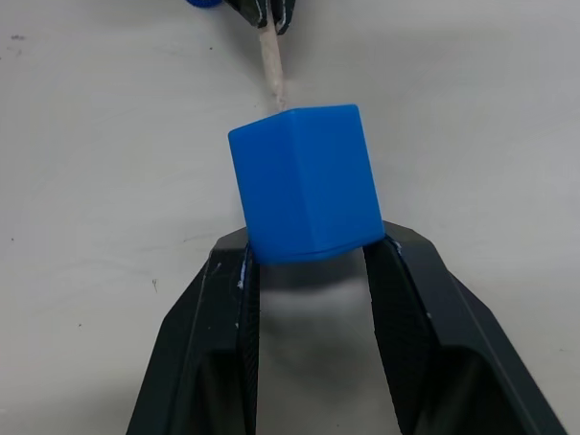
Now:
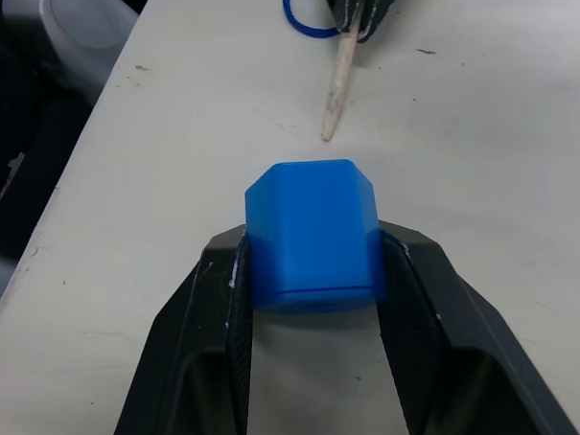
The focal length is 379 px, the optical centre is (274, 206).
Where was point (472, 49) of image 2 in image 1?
out of view
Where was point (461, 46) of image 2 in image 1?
out of view
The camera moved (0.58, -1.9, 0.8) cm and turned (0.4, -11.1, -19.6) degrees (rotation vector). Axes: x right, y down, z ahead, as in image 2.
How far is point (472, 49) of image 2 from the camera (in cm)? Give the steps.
Same point in image 1: out of view, so can't triangulate
Depth ≈ 12.4 cm
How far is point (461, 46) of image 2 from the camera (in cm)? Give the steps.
Same point in image 1: out of view, so can't triangulate
Depth ≈ 12.5 cm
